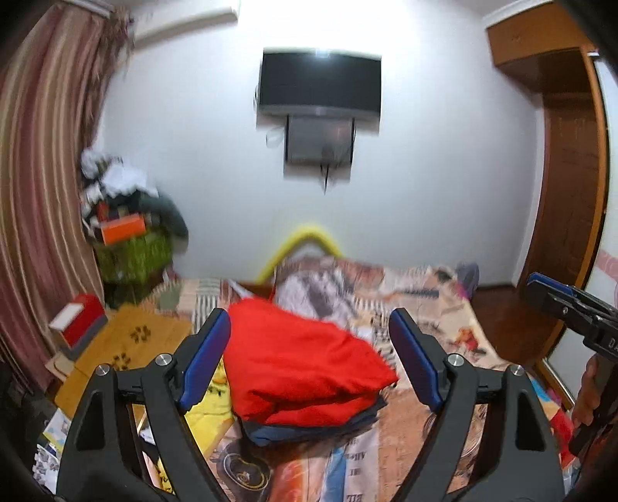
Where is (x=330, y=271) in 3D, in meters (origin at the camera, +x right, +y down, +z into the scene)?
(0.069, 0.076, 0.794)

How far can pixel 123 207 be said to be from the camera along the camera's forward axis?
3.170 ft

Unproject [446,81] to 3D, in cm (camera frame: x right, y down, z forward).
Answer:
(94.7, -115.9, 112.7)

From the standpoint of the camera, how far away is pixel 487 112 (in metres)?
1.193

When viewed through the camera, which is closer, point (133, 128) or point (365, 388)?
point (365, 388)

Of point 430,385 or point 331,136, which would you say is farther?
point 331,136

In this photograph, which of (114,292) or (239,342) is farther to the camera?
(114,292)

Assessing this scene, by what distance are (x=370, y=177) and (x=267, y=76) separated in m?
0.874

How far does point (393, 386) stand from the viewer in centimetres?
43.6

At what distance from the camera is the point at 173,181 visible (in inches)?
51.62

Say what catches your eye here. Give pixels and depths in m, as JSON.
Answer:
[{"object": "yellow shirt", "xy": [209, 406], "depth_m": 0.361}, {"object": "wooden lap table", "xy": [128, 348], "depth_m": 0.501}, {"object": "bed", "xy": [444, 309], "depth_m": 0.753}, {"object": "folded red garment", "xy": [297, 371], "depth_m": 0.285}, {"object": "dark blue folded garment", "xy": [309, 429], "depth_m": 0.273}]

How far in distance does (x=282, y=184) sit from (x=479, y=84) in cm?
171.1

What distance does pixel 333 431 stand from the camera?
29.4cm

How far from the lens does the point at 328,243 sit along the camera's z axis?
151.0 cm

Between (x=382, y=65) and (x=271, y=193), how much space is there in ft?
3.636

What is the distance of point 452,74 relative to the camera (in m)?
1.100

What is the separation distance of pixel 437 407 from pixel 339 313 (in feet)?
2.027

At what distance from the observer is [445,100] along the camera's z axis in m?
1.184
